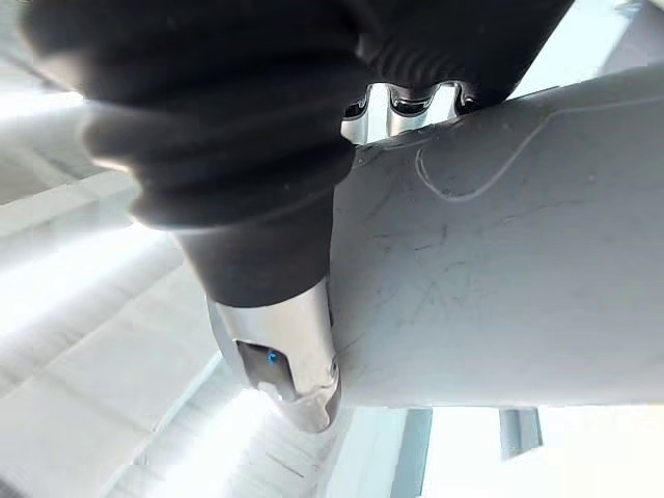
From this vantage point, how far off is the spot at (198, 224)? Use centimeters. About 5.3cm.
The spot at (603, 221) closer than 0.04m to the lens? No.
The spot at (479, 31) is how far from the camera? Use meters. About 0.062m.
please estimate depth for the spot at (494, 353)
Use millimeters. About 80mm.
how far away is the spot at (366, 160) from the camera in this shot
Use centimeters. About 9.3cm.
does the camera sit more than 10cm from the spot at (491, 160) No.
